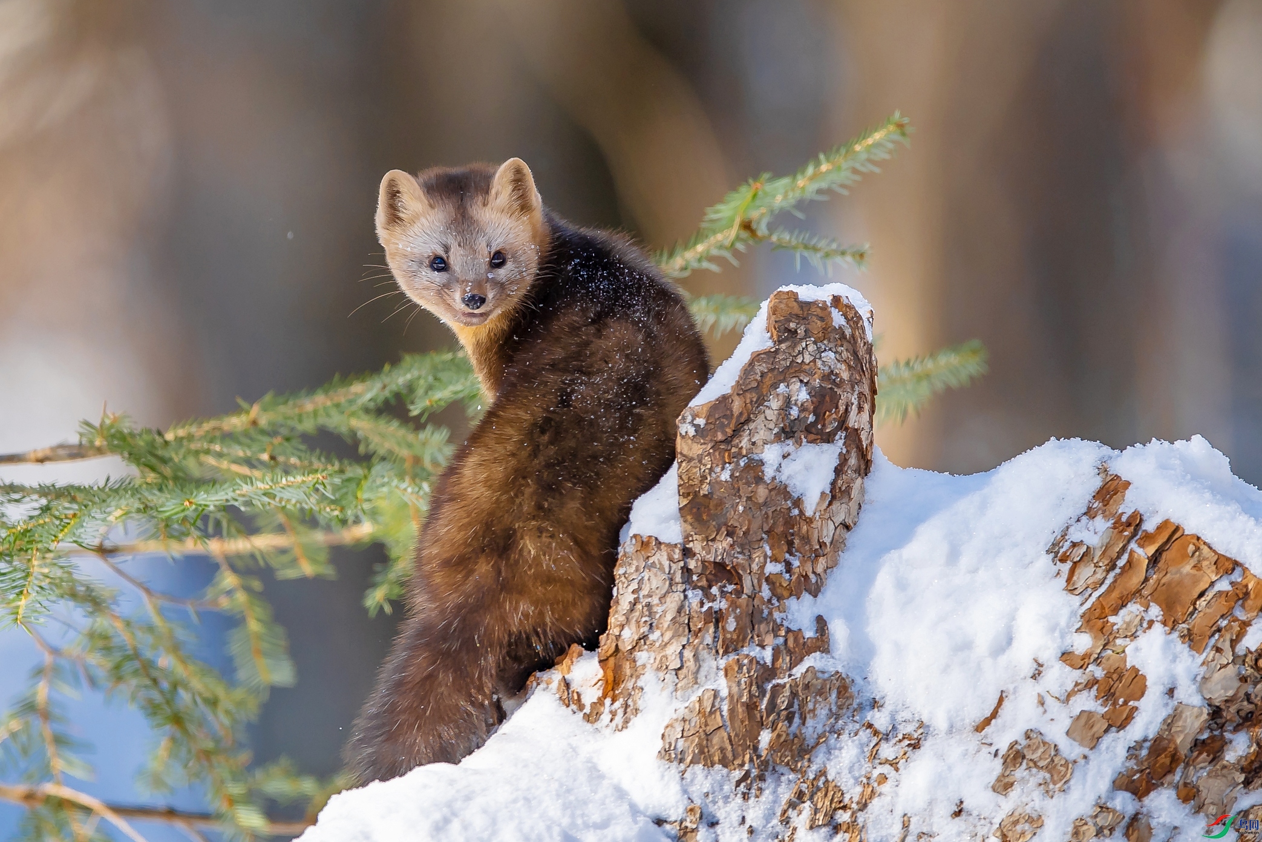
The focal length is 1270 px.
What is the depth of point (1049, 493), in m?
0.584
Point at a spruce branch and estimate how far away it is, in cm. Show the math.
Position in the image: (779, 198)
Endpoints: (663, 272), (907, 135)
Size in the image = √((907 − 663)² + (272 − 135)²) = 280 px
Actual size ≈ 19.5 cm
Depth = focal length × actual size / size in the image = 1270 × 19.5 / 280 = 88.4 cm
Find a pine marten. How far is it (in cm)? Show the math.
Position in the image: (529, 446)
Endpoints: (458, 759), (524, 163)
Size in the image = √((524 − 458)² + (759 − 163)²) = 600 px
Actual size ≈ 32.7 cm
Depth = focal length × actual size / size in the image = 1270 × 32.7 / 600 = 69.2 cm
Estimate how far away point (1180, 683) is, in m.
0.525
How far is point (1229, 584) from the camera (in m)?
0.524
